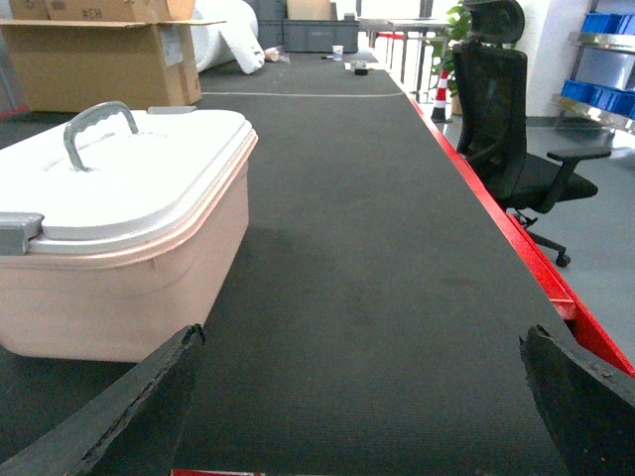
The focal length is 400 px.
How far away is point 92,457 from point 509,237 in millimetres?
616

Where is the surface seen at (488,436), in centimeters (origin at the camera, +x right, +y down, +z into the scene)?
(13.4, 15.4, 32.5)

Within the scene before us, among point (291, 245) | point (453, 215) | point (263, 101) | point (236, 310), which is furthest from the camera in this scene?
point (263, 101)

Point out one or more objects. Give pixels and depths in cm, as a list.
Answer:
- black office chair (506, 119): 152.8 cm

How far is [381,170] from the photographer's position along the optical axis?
82.8cm

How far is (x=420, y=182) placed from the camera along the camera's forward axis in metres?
0.771

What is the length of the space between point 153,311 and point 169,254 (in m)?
0.055

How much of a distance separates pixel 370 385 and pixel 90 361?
26.6 centimetres

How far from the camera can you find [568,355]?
0.082m

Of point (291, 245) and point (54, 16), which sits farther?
point (54, 16)

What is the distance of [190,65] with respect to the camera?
1.293 m

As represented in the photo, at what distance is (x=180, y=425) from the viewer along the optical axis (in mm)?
92

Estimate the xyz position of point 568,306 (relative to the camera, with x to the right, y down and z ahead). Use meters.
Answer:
(0.282, 0.068, 0.463)

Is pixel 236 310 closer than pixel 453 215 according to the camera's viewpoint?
Yes

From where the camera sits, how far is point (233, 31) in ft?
5.941

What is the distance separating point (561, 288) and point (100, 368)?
514 mm

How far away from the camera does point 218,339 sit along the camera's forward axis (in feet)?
1.331

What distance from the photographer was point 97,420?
0.070 meters
